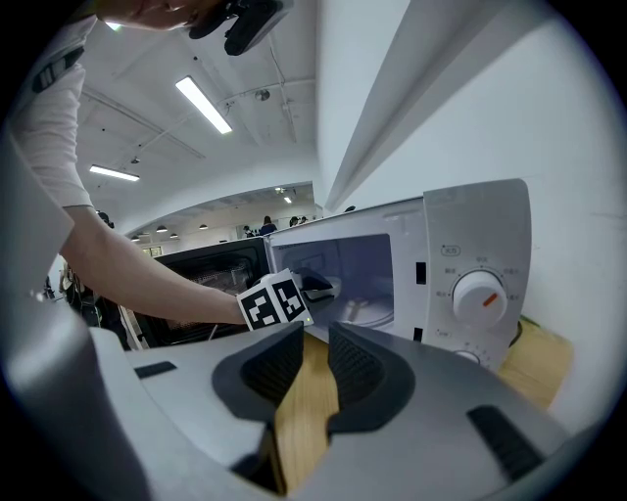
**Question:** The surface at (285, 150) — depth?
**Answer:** 294 centimetres

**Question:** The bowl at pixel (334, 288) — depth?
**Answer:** 34 centimetres

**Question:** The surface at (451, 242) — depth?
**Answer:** 9 centimetres

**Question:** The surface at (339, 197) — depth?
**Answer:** 210 centimetres

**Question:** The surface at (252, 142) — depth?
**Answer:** 284 centimetres

